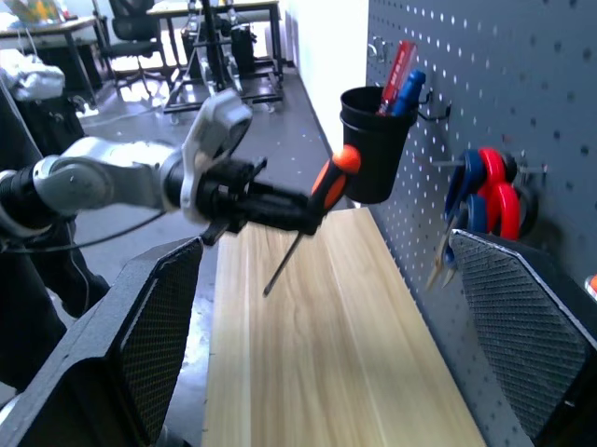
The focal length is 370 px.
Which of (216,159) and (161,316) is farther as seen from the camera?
(216,159)

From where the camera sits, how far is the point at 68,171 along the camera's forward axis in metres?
0.333

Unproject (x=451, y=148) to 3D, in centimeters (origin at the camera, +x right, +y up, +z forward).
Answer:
(16.0, 7.6, 37.8)

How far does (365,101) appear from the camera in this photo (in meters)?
0.403

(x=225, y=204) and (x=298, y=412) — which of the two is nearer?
(x=225, y=204)

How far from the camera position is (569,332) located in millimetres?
62

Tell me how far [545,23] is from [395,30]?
28.2 centimetres

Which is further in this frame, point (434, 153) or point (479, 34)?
point (434, 153)

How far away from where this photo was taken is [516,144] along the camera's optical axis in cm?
27.5

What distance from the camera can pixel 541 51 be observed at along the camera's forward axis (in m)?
0.240

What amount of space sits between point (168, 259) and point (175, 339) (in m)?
0.018

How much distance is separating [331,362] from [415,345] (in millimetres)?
105

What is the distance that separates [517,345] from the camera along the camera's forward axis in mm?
76

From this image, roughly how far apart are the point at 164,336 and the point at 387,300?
0.472 metres

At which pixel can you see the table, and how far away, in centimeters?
(327, 353), 45.0 centimeters

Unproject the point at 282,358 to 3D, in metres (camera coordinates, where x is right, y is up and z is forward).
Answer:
(-0.017, -0.168, 0.450)

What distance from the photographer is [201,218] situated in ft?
1.093

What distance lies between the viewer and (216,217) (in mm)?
329
